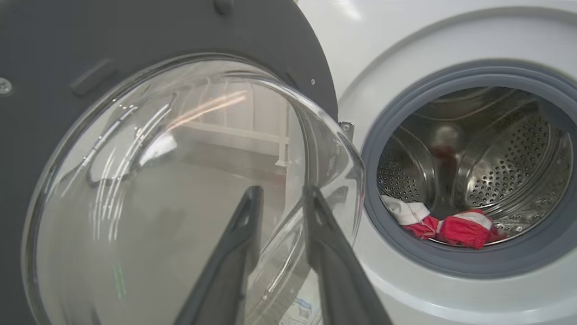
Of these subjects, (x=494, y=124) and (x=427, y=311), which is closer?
(x=427, y=311)

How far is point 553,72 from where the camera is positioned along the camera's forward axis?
1.085 feet

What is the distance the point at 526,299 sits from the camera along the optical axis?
411mm

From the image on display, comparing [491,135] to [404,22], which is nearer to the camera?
[404,22]

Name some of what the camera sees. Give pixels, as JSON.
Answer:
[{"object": "door", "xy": [43, 41]}]

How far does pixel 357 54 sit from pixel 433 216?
34.0cm

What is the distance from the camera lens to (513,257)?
415 mm

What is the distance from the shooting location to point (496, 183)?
70.8 centimetres

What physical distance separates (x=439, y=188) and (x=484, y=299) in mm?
370

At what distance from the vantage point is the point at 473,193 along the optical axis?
0.731 metres

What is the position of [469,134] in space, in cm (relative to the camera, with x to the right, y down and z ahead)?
(48.7, -7.5, 72.0)

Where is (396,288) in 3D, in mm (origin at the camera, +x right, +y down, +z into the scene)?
(204, 239, 496)

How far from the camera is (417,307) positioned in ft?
1.559

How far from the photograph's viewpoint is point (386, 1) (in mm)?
364

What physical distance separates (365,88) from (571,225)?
0.355 metres

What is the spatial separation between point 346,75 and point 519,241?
39.2cm

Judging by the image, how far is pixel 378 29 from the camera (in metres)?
0.380

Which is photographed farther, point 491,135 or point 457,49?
point 491,135
